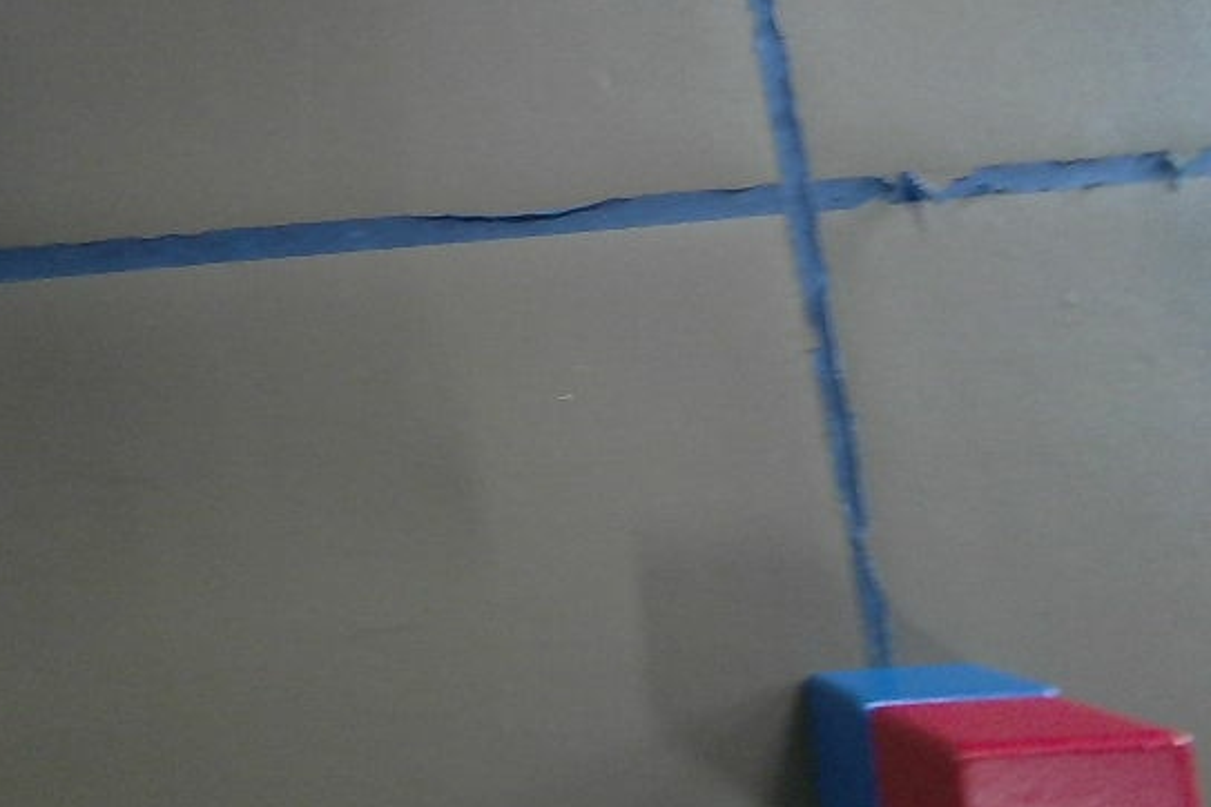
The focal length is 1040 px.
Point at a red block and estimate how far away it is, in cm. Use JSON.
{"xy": [1035, 790], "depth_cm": 20.6}
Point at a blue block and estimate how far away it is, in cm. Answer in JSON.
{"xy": [841, 696], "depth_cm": 27.1}
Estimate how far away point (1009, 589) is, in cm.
31.0
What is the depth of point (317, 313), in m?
0.30
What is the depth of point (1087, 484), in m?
0.32
